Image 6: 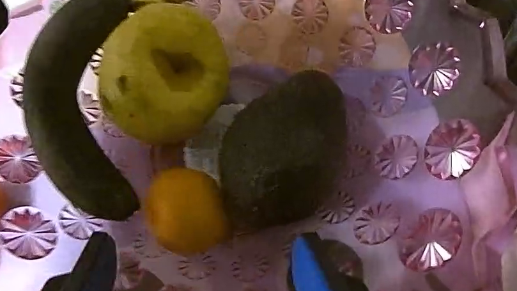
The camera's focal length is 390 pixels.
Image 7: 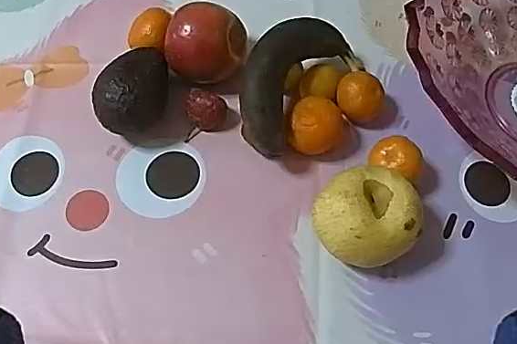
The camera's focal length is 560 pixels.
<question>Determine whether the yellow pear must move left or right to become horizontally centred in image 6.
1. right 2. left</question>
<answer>1.</answer>
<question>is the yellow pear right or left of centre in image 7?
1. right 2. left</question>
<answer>1.</answer>
